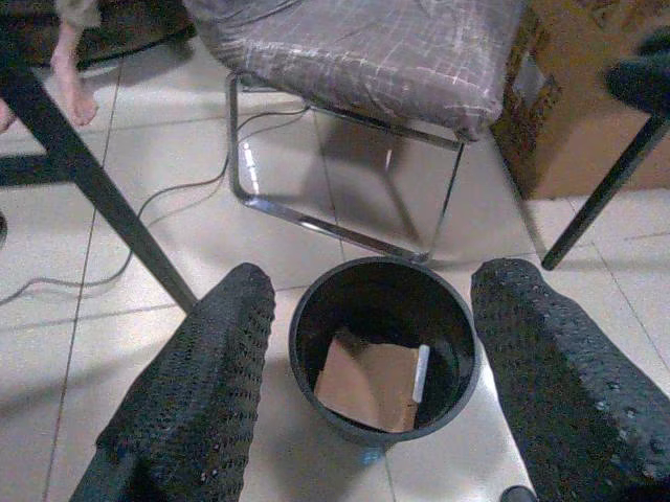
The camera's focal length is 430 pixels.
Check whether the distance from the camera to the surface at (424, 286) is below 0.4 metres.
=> no
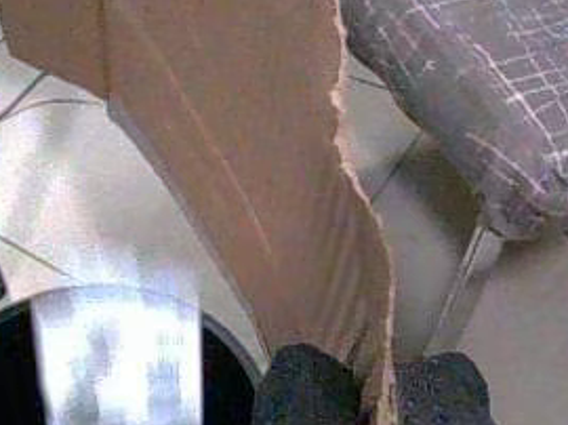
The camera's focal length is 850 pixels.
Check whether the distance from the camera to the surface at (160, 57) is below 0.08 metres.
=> no
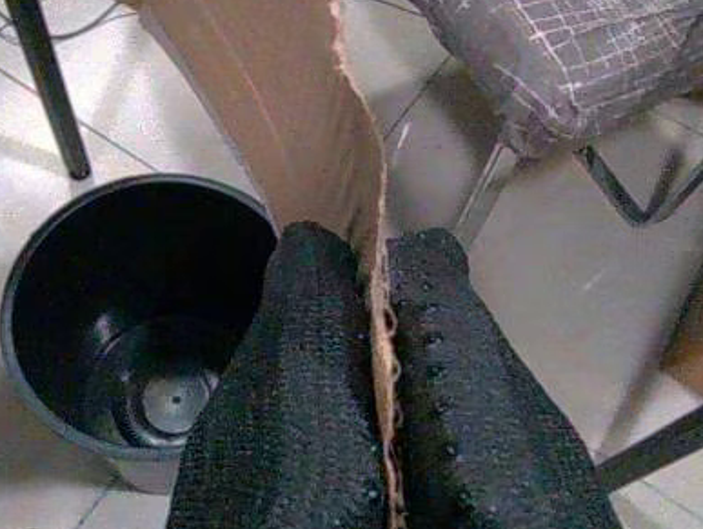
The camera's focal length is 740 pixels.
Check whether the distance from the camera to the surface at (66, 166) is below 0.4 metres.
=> no
